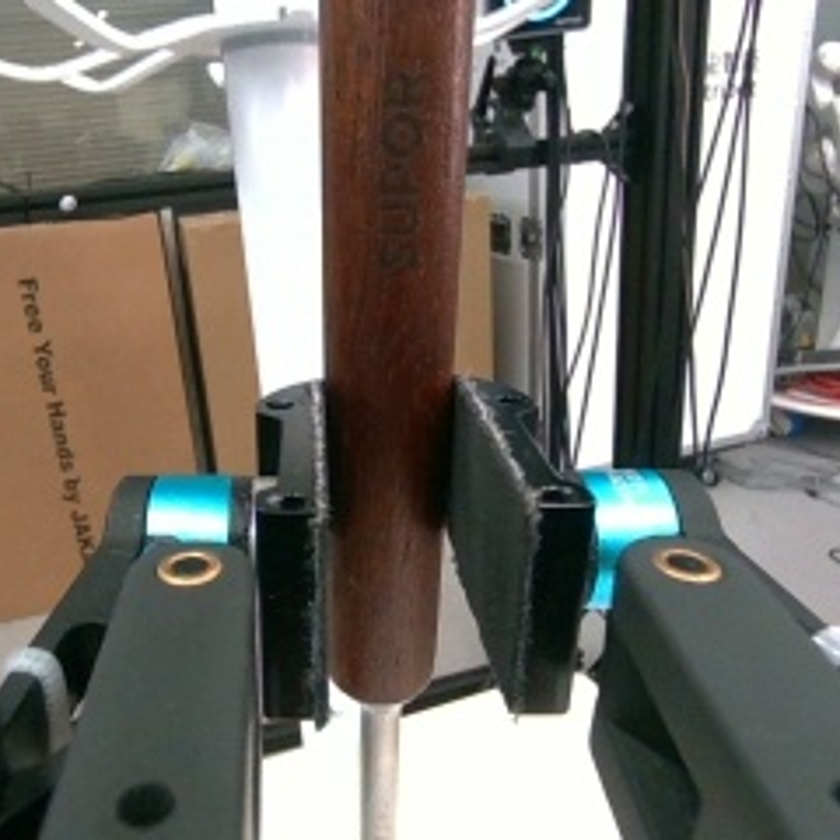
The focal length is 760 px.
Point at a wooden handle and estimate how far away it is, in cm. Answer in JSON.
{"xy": [397, 43], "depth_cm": 8.8}
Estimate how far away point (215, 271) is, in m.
1.79
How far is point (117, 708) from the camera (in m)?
0.06
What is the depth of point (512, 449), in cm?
8.7
